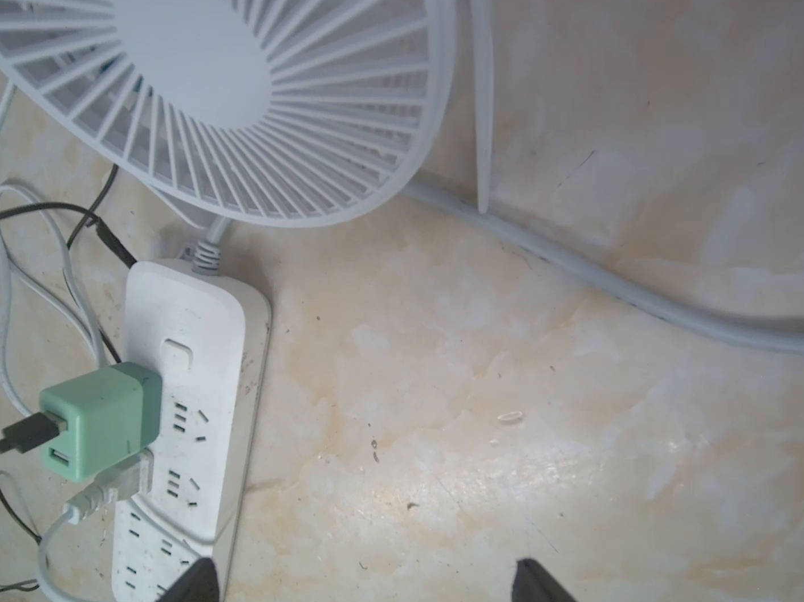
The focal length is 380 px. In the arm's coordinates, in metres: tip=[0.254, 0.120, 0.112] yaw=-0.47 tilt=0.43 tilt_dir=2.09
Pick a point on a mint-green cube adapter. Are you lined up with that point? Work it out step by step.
Mint-green cube adapter: pixel (96, 418)
Spot straight below the gripper: (444, 405)
Offset right in the picture ≈ -0.141 m
Offset up in the picture ≈ -0.001 m
Picture right, in the arm's axes = (cos(yaw), sin(yaw)) = (cos(-0.47), sin(-0.47)) = (0.892, -0.453)
Picture up, in the arm's axes = (-sin(yaw), cos(yaw)) = (0.453, 0.892)
Move = offset right × picture right + offset up × picture up = -0.141 × (0.892, -0.453) + (-0.001) × (0.453, 0.892) = (-0.126, 0.063) m
New position = tip + move = (0.254, 0.120) + (-0.126, 0.063) = (0.128, 0.183) m
Distance to move = √((-0.126)² + 0.063²) = 0.141 m
Lined up (within 0.02 m)? 0.141 ≥ 0.02, so no
